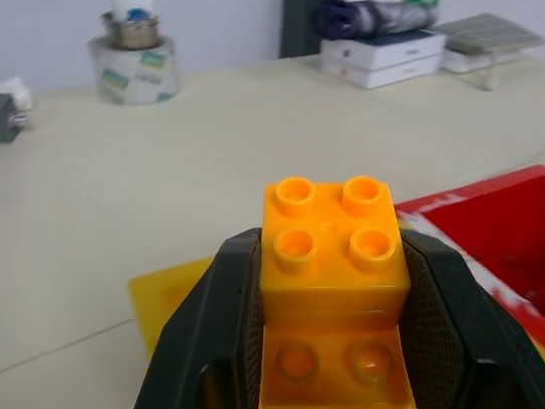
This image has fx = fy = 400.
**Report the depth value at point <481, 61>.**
60 centimetres.

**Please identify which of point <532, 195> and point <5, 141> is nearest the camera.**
Point <532, 195>.

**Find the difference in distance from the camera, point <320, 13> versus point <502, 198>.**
30 centimetres.

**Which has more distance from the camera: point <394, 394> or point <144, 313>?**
Point <144, 313>.

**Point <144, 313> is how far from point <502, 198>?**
20 centimetres.

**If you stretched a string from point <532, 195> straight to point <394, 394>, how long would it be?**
20 centimetres.

